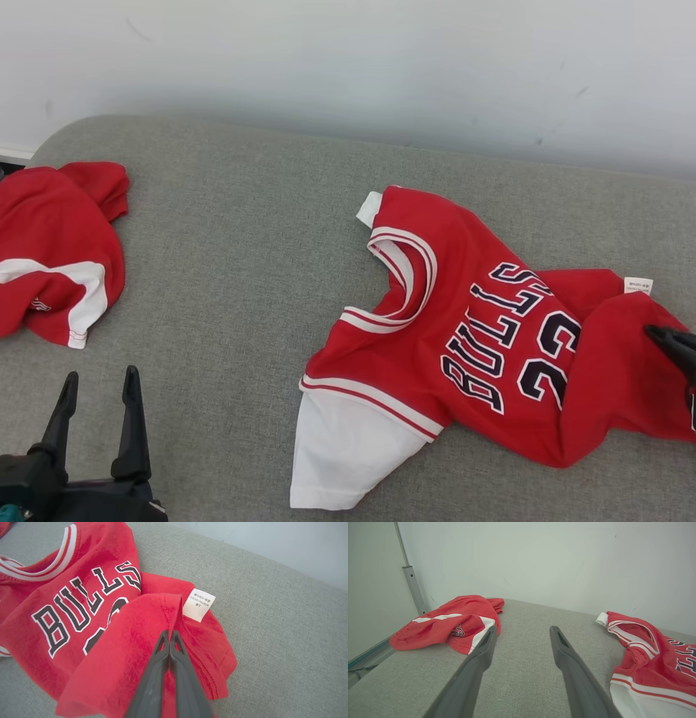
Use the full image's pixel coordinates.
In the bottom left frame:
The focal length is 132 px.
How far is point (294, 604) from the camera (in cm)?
17.2
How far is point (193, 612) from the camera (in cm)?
14.5
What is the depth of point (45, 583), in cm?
17.4
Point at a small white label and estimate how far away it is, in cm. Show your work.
Position in the image: (198, 604)
Endpoints: (190, 618), (204, 592)
Apparent size = √((204 - 190)² + (618 - 592)²) = 30 px
True size ≈ 3.1 cm
Depth = focal length × true size / apparent size = 132 × 3.1 / 30 = 13.6 cm
